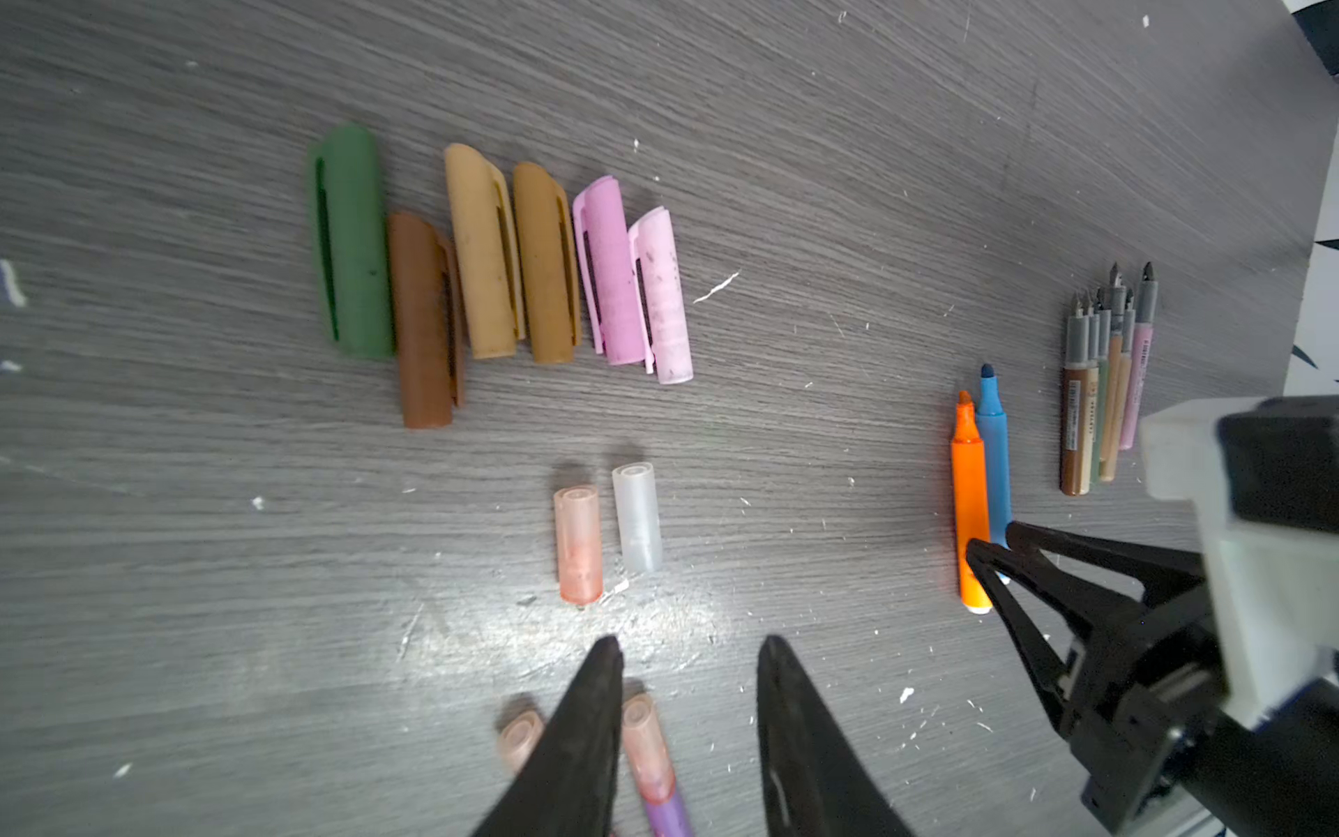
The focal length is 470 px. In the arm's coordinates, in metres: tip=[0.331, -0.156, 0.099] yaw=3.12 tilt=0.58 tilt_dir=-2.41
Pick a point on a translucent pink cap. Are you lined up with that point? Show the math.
Translucent pink cap: at (574, 501)
Spot straight below the gripper: (584, 538)
Offset right in the image ≈ -0.003 m
Offset up in the image ≈ 0.012 m
Image right, in the arm's axes = (cos(yaw), sin(yaw)) = (cos(3.12), sin(3.12)) = (-1.000, 0.022)
Image up, in the arm's axes = (-sin(yaw), cos(yaw)) = (-0.022, -1.000)
Move = offset right × image right + offset up × image up = -0.003 × (-1.000, 0.022) + 0.012 × (-0.022, -1.000) = (0.003, -0.012) m
New position = tip + move = (0.331, -0.156) + (0.003, -0.012) = (0.334, -0.168) m
Distance to move = √(0.003² + (-0.012)²) = 0.012 m
Lined up (within 0.02 m)? 0.012 < 0.02, so yes
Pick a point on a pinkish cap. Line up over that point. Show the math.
Pinkish cap: at (648, 234)
Spot straight below the gripper: (584, 538)
Offset right in the image ≈ 0.023 m
Offset up in the image ≈ 0.099 m
Image right, in the arm's axes = (cos(yaw), sin(yaw)) = (cos(3.12), sin(3.12)) = (-1.000, 0.022)
Image up, in the arm's axes = (-sin(yaw), cos(yaw)) = (-0.022, -1.000)
Move = offset right × image right + offset up × image up = 0.023 × (-1.000, 0.022) + 0.099 × (-0.022, -1.000) = (-0.025, -0.098) m
New position = tip + move = (0.331, -0.156) + (-0.025, -0.098) = (0.306, -0.254) m
Distance to move = √((-0.025)² + (-0.098)²) = 0.101 m
Lined up before moving (within 0.02 m)? 0.101 ≥ 0.02, so no
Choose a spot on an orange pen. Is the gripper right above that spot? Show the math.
Orange pen: at (969, 448)
Spot straight below the gripper: (584, 538)
Offset right in the image ≈ 0.205 m
Offset up in the image ≈ 0.014 m
Image right, in the arm's axes = (cos(yaw), sin(yaw)) = (cos(3.12), sin(3.12)) = (-1.000, 0.022)
Image up, in the arm's axes = (-sin(yaw), cos(yaw)) = (-0.022, -1.000)
Move = offset right × image right + offset up × image up = 0.205 × (-1.000, 0.022) + 0.014 × (-0.022, -1.000) = (-0.205, -0.009) m
New position = tip + move = (0.331, -0.156) + (-0.205, -0.009) = (0.126, -0.165) m
Distance to move = √((-0.205)² + (-0.009)²) = 0.205 m
Lined up (within 0.02 m)? 0.205 ≥ 0.02, so no
